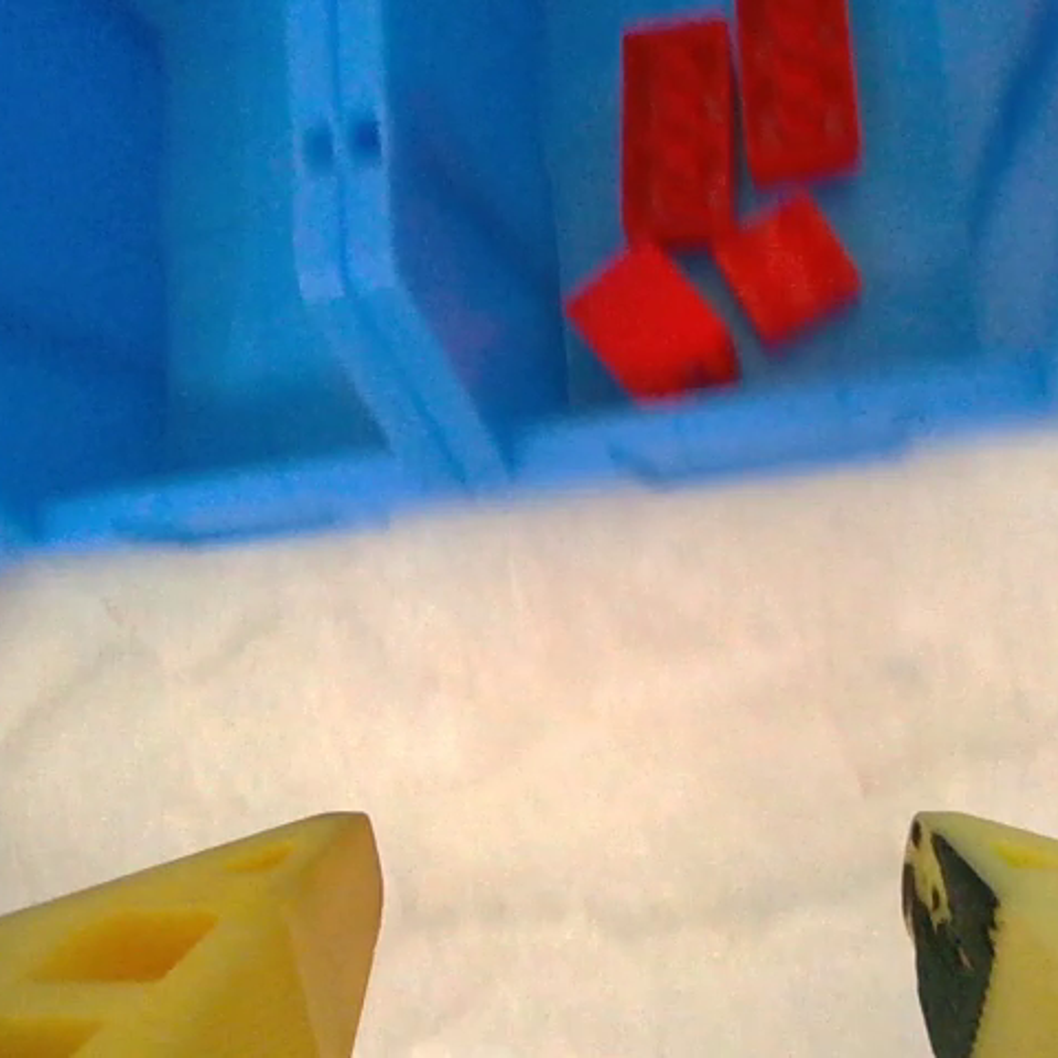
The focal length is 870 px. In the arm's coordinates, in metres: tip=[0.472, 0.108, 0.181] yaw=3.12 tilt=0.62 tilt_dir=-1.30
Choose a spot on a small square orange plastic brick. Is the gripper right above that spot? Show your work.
Small square orange plastic brick: at (644, 318)
Where the gripper would land: (757, 724)
Error right in the image: about -0.023 m
Error up in the image: about 0.114 m
Image right, in the arm's axes = (cos(yaw), sin(yaw)) = (cos(3.12), sin(3.12)) = (-1.000, 0.022)
Image up, in the arm's axes = (-sin(yaw), cos(yaw)) = (-0.022, -1.000)
Move = error right * image right + error up * image up = -0.023 * (-1.000, 0.022) + 0.114 * (-0.022, -1.000) = (0.020, -0.115) m
Target = tip + move = (0.472, 0.108) + (0.020, -0.115) = (0.492, -0.007) m
Distance to move = sqrt(0.020^2 + (-0.115)^2) = 0.117 m
Lined up (within 0.02 m)? 0.117 >= 0.02, so no
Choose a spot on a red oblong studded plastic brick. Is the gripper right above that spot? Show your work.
Red oblong studded plastic brick: at (677, 67)
Where the gripper would land: (757, 724)
Error right in the image: about -0.013 m
Error up in the image: about 0.191 m
Image right, in the arm's axes = (cos(yaw), sin(yaw)) = (cos(3.12), sin(3.12)) = (-1.000, 0.022)
Image up, in the arm's axes = (-sin(yaw), cos(yaw)) = (-0.022, -1.000)
Move = error right * image right + error up * image up = -0.013 * (-1.000, 0.022) + 0.191 * (-0.022, -1.000) = (0.009, -0.191) m
Target = tip + move = (0.472, 0.108) + (0.009, -0.191) = (0.481, -0.083) m
Distance to move = sqrt(0.009^2 + (-0.191)^2) = 0.191 m
Lined up (within 0.02 m)? 0.191 >= 0.02, so no
